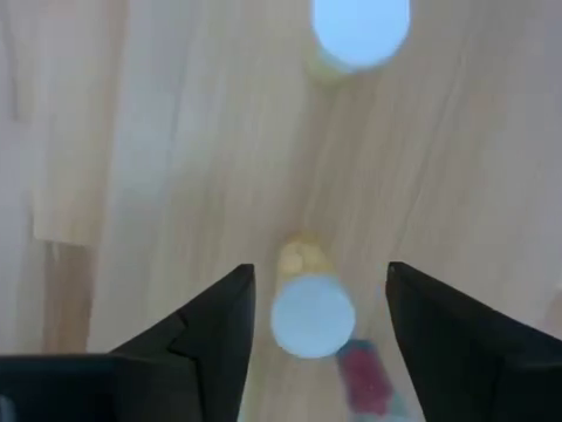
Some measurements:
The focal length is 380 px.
point 130,322 observed depth	229mm
point 82,389 observed depth	36mm
point 351,87 observed depth	162mm
the white-capped yellow bottle at pixel 310,307 observed depth	115mm
point 356,258 observed depth	177mm
point 518,164 observed depth	170mm
point 445,362 camera range	74mm
point 185,25 z-depth	197mm
